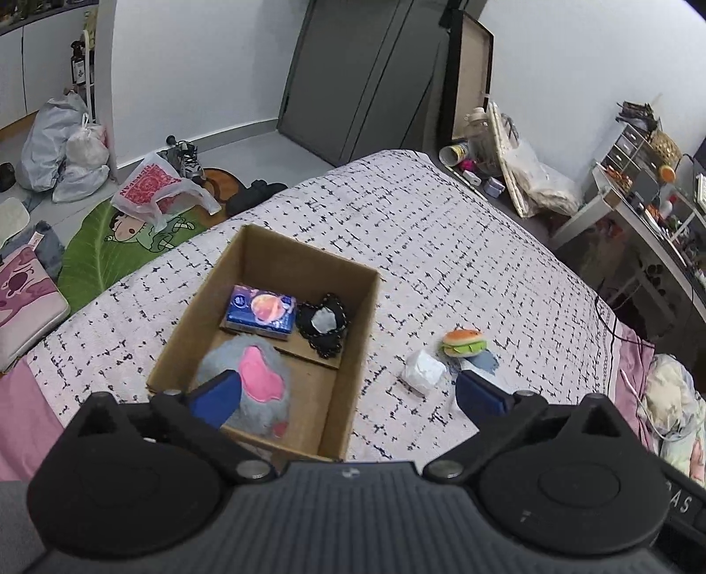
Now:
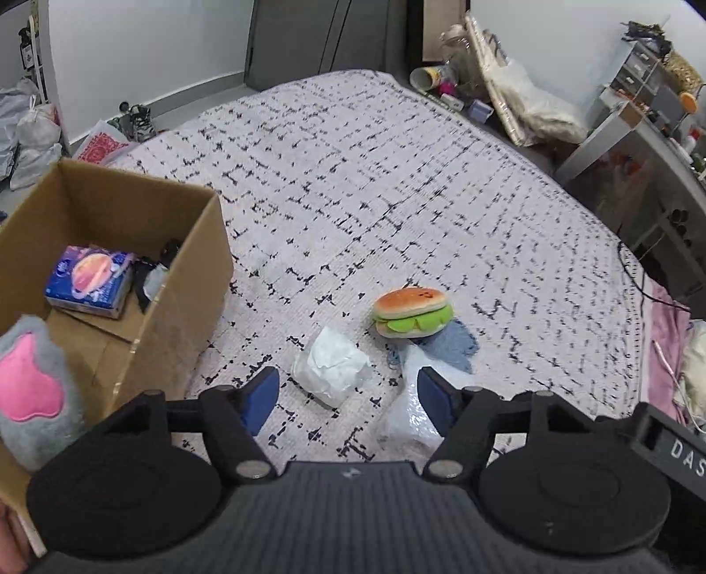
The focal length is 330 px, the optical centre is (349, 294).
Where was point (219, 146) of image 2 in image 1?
[323, 218]
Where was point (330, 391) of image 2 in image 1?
[428, 385]
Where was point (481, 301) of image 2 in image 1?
[498, 338]
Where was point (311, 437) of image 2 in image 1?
[413, 413]
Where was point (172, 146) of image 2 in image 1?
[287, 213]
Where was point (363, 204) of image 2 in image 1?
[426, 274]
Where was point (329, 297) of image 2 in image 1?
[415, 333]
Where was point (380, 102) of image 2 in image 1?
[424, 185]
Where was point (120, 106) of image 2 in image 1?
[167, 139]
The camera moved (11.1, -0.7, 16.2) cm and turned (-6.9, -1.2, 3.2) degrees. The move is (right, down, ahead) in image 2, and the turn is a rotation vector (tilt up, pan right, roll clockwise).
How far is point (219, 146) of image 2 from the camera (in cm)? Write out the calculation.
Same point in image 1: (323, 218)
Lens distortion: too large to triangulate
Estimated depth ~ 33.0 cm
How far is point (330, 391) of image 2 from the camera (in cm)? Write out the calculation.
Same point in image 1: (428, 385)
Lens distortion: small
With the camera's turn undone = (428, 385) rotated by (6.9, 1.2, -3.2) degrees = (437, 339)
Parallax in x = 437 - 330 = 107 px
Pixels from centre = 437 - 349 = 88 px
Depth = (focal length * move right - pixels from centre * move ahead) / parallax = (330 * 11.1 - 88 * 16.2) / 107 = (3663 - 1425.6) / 107 = 2237.4 / 107 = 20.9 cm
